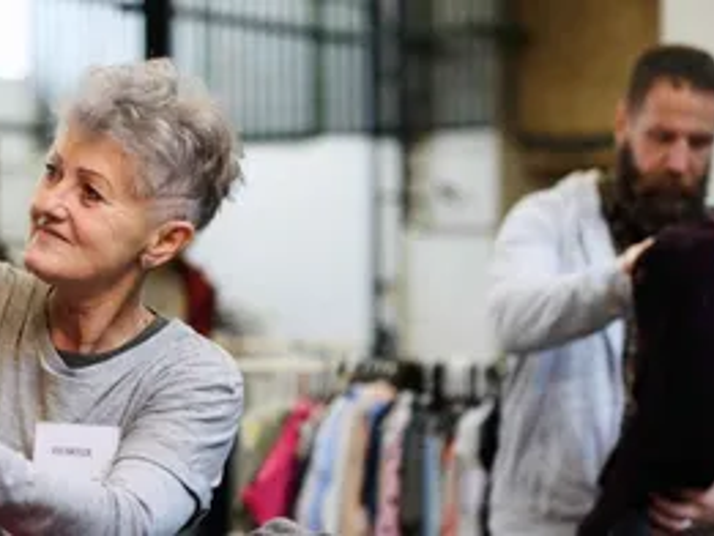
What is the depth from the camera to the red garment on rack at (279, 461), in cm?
522.7
